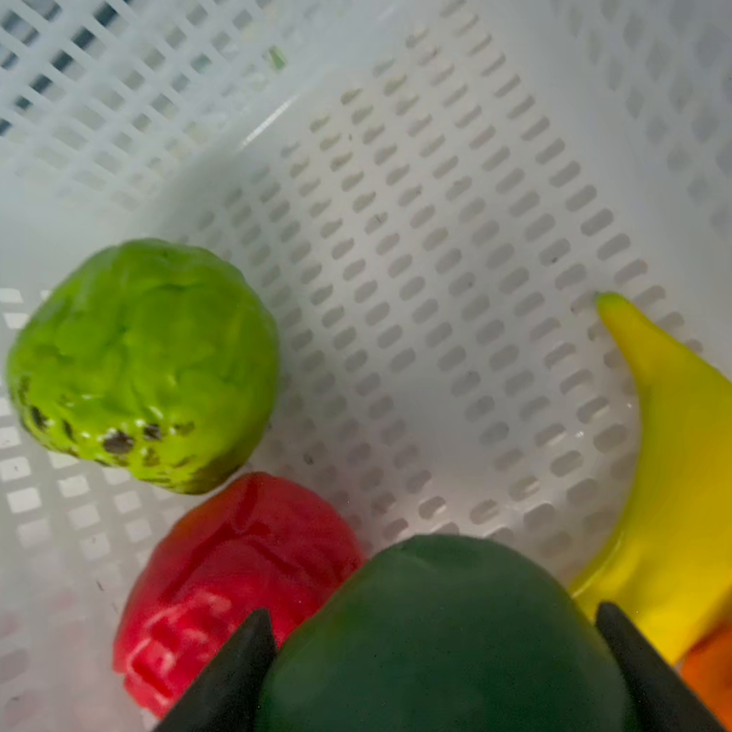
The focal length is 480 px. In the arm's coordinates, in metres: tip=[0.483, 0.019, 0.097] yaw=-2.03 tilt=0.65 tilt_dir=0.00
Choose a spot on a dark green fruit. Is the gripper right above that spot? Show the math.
Dark green fruit: at (442, 663)
Spot straight below the gripper: (422, 624)
Offset right in the image ≈ 0.012 m
Offset up in the image ≈ 0.007 m, after correcting for the viewing angle (in raw pixels, the point is below the landing spot)
Image right, in the arm's axes = (cos(yaw), sin(yaw)) = (cos(-2.03), sin(-2.03)) = (-0.443, -0.896)
Image up, in the arm's axes = (-sin(yaw), cos(yaw)) = (0.896, -0.443)
Move = offset right · image right + offset up · image up = 0.012 · (-0.443, -0.896) + 0.007 · (0.896, -0.443) = (0.001, -0.014) m
Target = tip + move = (0.483, 0.019) + (0.001, -0.014) = (0.484, 0.005) m
Distance to move = √(0.001² + (-0.014)²) = 0.014 m
Lined up (within 0.02 m)? 0.014 < 0.02, so yes
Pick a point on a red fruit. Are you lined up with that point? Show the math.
Red fruit: at (233, 576)
Spot straight below the gripper: (422, 624)
Offset right in the image ≈ -0.055 m
Offset up in the image ≈ 0.000 m
Image right, in the arm's axes = (cos(yaw), sin(yaw)) = (cos(-2.03), sin(-2.03)) = (-0.443, -0.896)
Image up, in the arm's axes = (-sin(yaw), cos(yaw)) = (0.896, -0.443)
Move = offset right · image right + offset up · image up = -0.055 · (-0.443, -0.896) + 0.000 · (0.896, -0.443) = (0.024, 0.049) m
Target = tip + move = (0.483, 0.019) + (0.024, 0.049) = (0.507, 0.068) m
Distance to move = √(0.024² + 0.049²) = 0.055 m
Lined up (within 0.02 m)? 0.055 ≥ 0.02, so no
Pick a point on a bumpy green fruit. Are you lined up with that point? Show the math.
Bumpy green fruit: at (145, 366)
Spot straight below the gripper: (422, 624)
Offset right in the image ≈ -0.085 m
Offset up in the image ≈ 0.050 m
Image right, in the arm's axes = (cos(yaw), sin(yaw)) = (cos(-2.03), sin(-2.03)) = (-0.443, -0.896)
Image up, in the arm's axes = (-sin(yaw), cos(yaw)) = (0.896, -0.443)
Move = offset right · image right + offset up · image up = -0.085 · (-0.443, -0.896) + 0.050 · (0.896, -0.443) = (0.082, 0.054) m
Target = tip + move = (0.483, 0.019) + (0.082, 0.054) = (0.565, 0.073) m
Distance to move = √(0.082² + 0.054²) = 0.098 m
Lined up (within 0.02 m)? 0.098 ≥ 0.02, so no
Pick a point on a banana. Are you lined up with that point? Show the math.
Banana: at (686, 485)
Spot straight below the gripper: (422, 624)
Offset right in the image ≈ 0.055 m
Offset up in the image ≈ 0.022 m
Image right, in the arm's axes = (cos(yaw), sin(yaw)) = (cos(-2.03), sin(-2.03)) = (-0.443, -0.896)
Image up, in the arm's axes = (-sin(yaw), cos(yaw)) = (0.896, -0.443)
Move = offset right · image right + offset up · image up = 0.055 · (-0.443, -0.896) + 0.022 · (0.896, -0.443) = (-0.005, -0.059) m
Target = tip + move = (0.483, 0.019) + (-0.005, -0.059) = (0.478, -0.040) m
Distance to move = √((-0.005)² + (-0.059)²) = 0.059 m
Lined up (within 0.02 m)? 0.059 ≥ 0.02, so no
